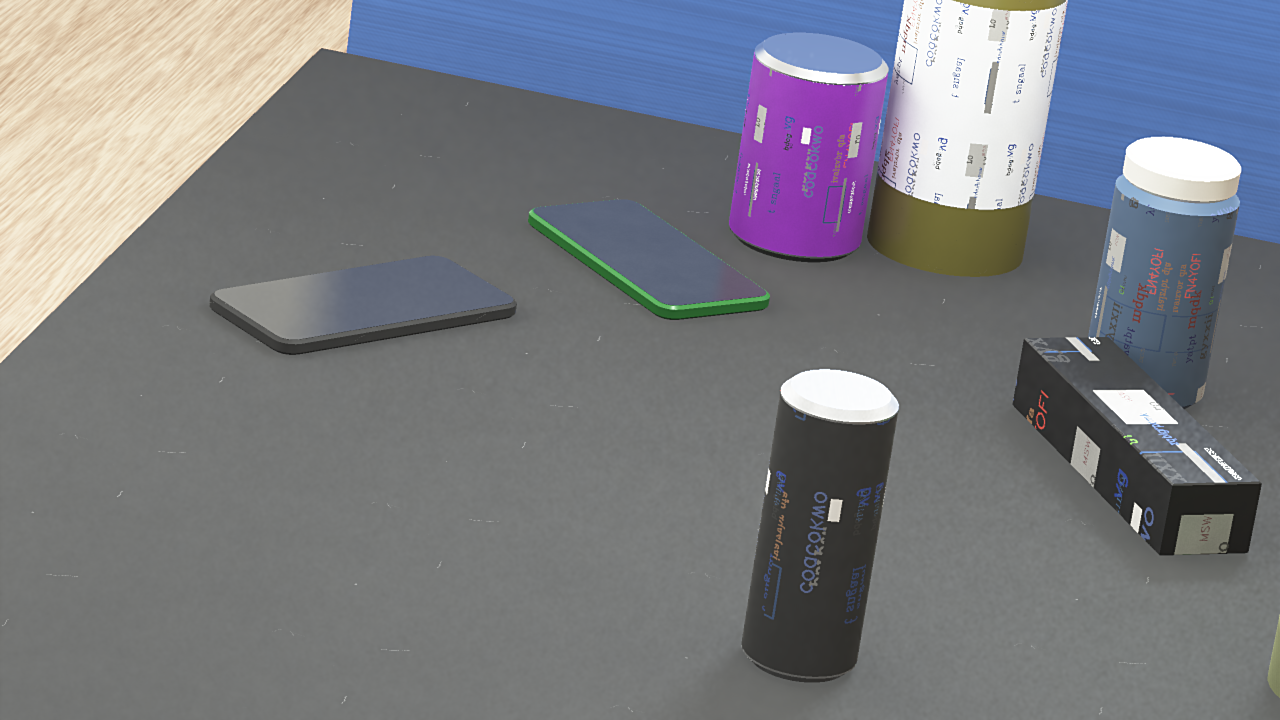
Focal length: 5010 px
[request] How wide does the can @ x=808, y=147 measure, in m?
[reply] 0.07
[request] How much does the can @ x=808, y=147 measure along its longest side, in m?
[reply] 0.13
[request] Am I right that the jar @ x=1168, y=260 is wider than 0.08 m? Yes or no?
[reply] No
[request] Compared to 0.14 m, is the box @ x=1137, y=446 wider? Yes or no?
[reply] No
